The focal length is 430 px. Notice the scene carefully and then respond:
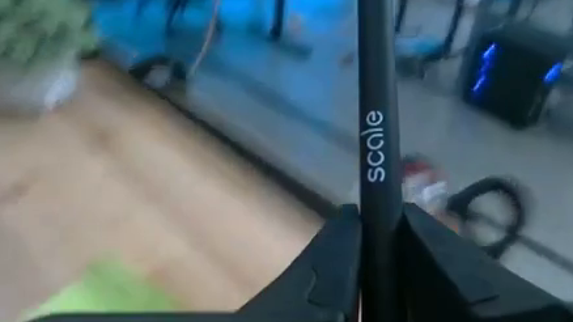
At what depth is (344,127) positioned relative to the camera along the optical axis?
7.357 ft

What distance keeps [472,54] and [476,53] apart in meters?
0.028

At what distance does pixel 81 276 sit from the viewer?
31.7cm

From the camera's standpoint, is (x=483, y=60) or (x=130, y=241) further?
(x=483, y=60)

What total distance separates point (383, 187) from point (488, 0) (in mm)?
3113

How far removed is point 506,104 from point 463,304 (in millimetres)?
2705

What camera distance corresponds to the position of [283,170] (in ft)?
1.381

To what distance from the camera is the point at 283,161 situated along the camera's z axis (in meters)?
0.443

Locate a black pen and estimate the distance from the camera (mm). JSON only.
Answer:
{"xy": [372, 107], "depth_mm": 101}

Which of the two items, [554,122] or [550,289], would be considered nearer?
[550,289]

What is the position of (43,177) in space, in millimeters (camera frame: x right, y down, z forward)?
(-215, 14, 409)

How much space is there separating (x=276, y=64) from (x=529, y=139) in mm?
1675

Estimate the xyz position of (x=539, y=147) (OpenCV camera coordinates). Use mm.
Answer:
(1426, -75, 2223)

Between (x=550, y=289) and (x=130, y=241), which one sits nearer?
(x=130, y=241)

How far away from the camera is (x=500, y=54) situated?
2.378 m

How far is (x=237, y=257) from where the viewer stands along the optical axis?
1.116ft

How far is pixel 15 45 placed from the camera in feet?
1.411

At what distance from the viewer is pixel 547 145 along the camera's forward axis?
2.243 m
